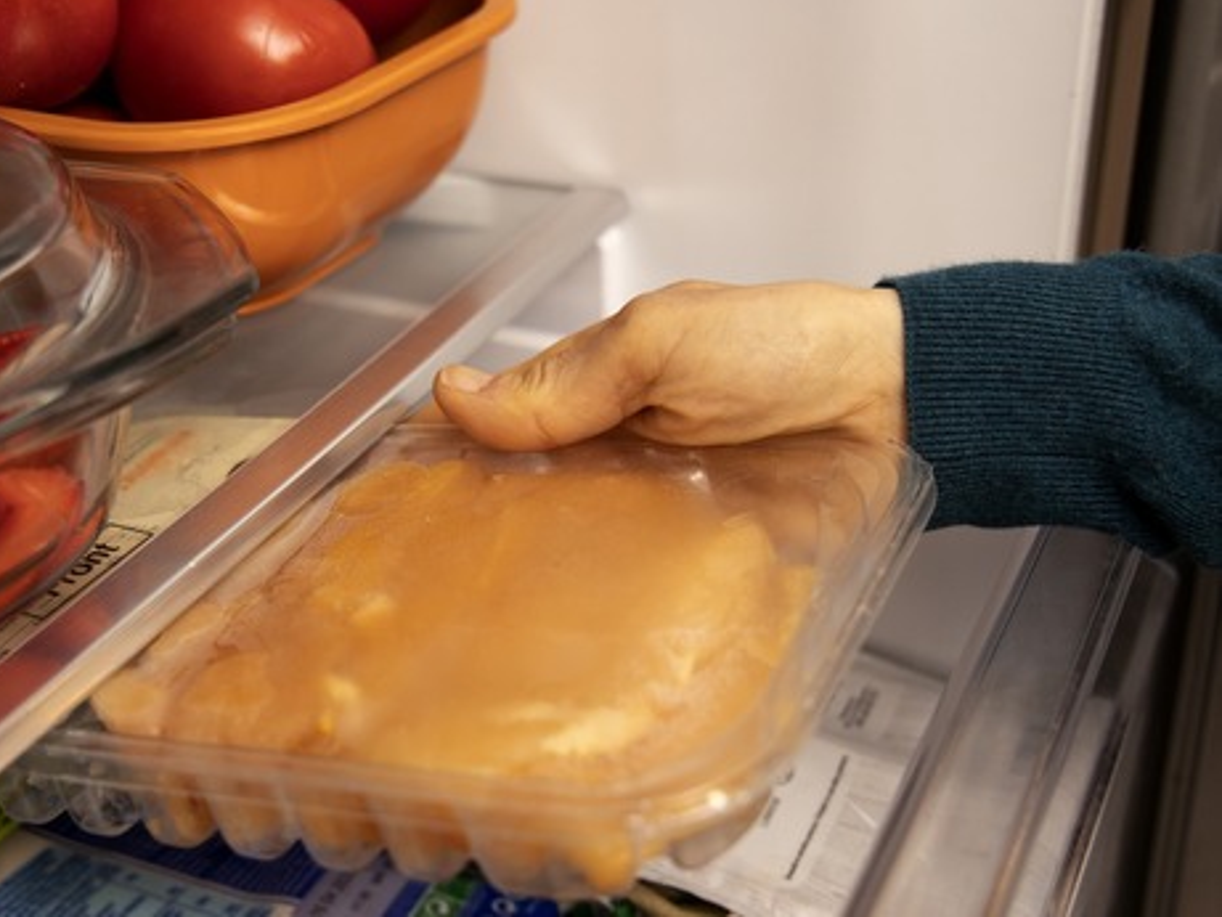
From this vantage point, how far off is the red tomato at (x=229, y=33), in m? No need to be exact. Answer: about 0.68 metres
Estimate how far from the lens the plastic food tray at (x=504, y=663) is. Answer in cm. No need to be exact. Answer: about 55 centimetres
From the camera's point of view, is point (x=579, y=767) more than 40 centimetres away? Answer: yep
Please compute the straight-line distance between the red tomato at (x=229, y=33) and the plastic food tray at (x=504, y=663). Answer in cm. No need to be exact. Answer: about 21 centimetres
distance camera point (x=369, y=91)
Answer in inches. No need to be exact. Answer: about 27 inches
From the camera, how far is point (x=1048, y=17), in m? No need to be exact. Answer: about 0.72 metres
